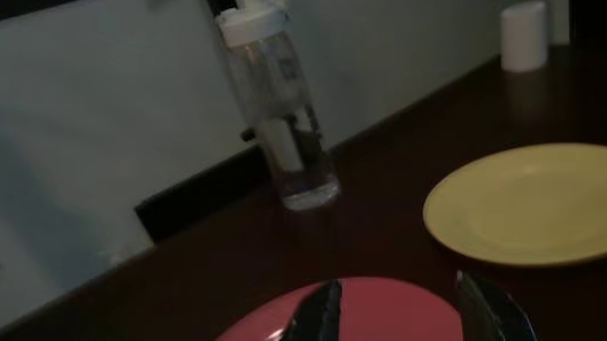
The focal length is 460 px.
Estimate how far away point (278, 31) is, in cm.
45.5
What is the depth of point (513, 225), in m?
0.406
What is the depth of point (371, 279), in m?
0.361
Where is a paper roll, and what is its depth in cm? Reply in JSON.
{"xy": [523, 20], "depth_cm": 74.9}
